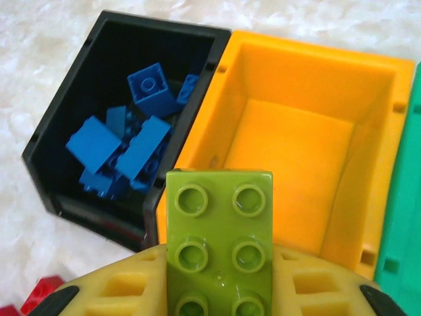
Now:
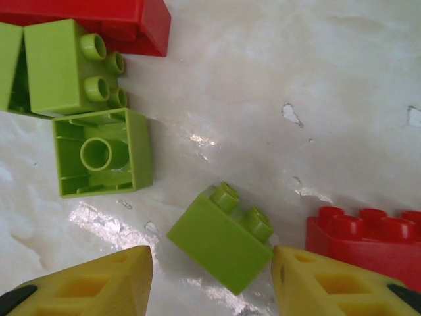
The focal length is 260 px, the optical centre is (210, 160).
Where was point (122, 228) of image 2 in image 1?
out of view
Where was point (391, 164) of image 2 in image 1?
out of view
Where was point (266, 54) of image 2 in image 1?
out of view
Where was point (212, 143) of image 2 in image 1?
out of view
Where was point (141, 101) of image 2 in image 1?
out of view
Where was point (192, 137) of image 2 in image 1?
out of view
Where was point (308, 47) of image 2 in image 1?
out of view
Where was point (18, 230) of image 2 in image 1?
out of view
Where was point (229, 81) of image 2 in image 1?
out of view
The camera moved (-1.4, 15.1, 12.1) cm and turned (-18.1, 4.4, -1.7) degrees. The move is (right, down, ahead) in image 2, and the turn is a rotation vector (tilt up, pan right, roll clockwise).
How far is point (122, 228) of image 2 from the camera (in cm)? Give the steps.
Match in image 1: out of view, so can't triangulate
Depth by eye ≈ 12.2 cm
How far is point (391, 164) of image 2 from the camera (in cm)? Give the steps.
Match in image 1: out of view, so can't triangulate
Depth by eye ≈ 10.8 cm
